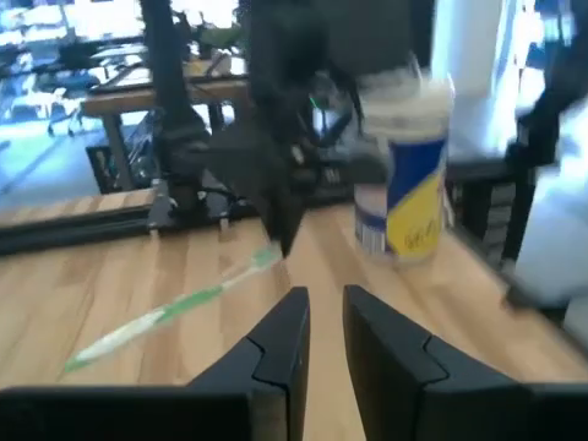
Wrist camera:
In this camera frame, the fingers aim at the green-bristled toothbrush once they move down.
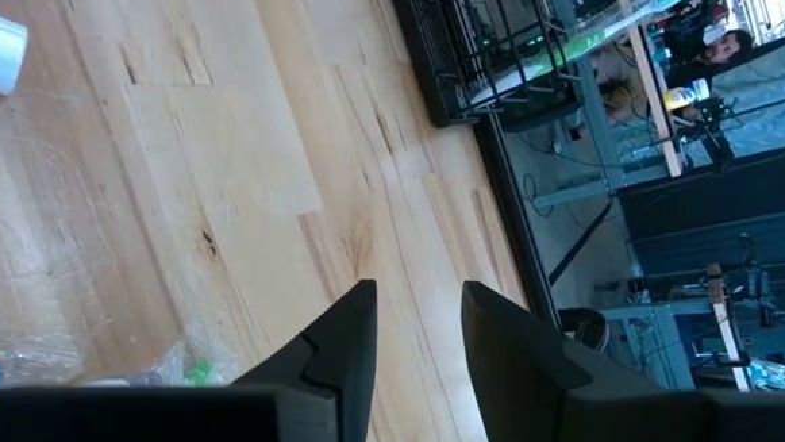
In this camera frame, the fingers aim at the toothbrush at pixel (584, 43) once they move up.
